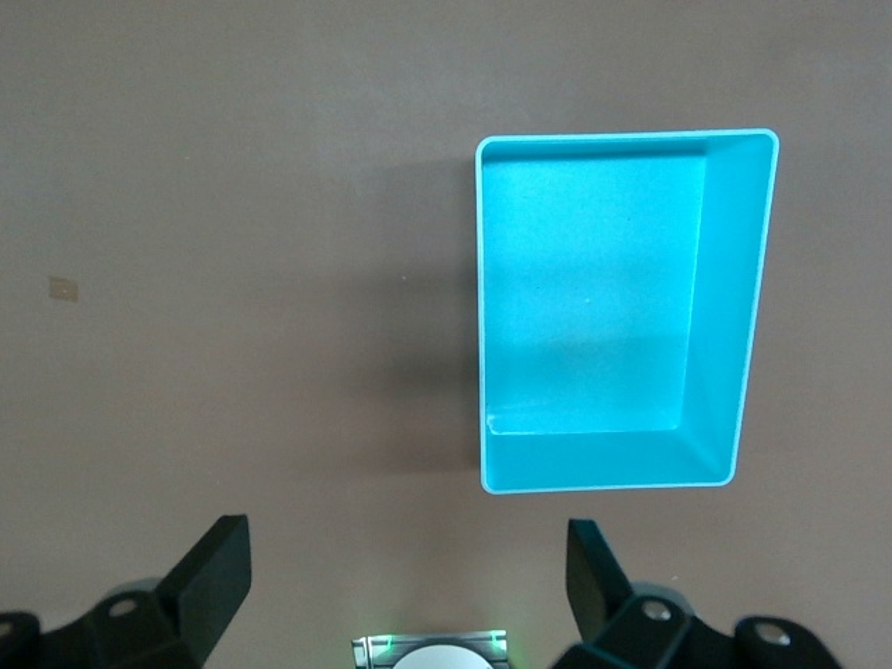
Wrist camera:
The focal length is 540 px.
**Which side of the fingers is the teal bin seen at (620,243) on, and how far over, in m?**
Right by 0.187 meters

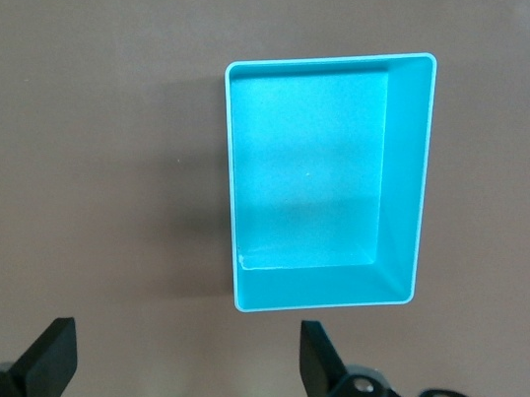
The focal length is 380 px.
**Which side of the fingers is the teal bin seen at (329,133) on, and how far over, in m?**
Right by 0.176 meters

